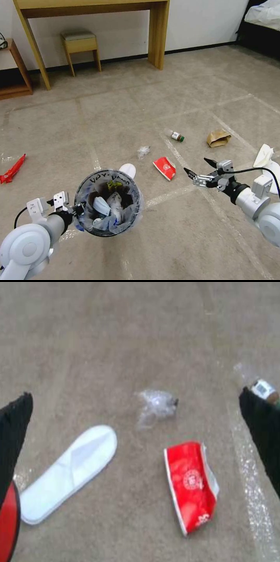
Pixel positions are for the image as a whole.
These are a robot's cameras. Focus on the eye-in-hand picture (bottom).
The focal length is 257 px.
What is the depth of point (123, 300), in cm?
117.6
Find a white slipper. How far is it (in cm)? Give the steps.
Location: (70, 470)
Opposite edges: (55, 461), (80, 488)
Apparent size = √((80 - 55)² + (488 - 461)²) = 37 px
Real size ≈ 9.1 cm
Depth = focal length · real size / apparent size = 257 · 9.1 / 37 = 63.2 cm
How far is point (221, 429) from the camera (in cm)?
67.7
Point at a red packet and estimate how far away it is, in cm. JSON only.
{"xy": [189, 487], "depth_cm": 54.9}
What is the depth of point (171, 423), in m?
0.703
